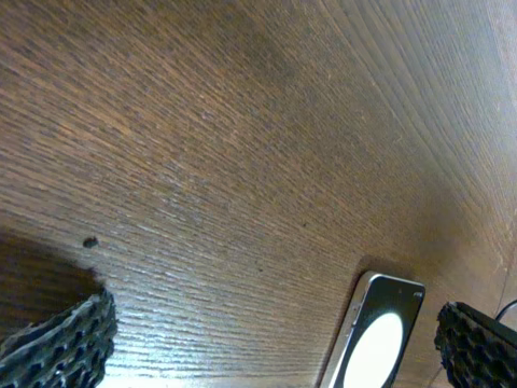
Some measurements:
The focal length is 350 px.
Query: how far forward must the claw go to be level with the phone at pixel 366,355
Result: 6.3 centimeters
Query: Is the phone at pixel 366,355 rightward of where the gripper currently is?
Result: yes
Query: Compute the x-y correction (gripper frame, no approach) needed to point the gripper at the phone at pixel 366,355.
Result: 4.7 centimeters right, then 9.2 centimeters down
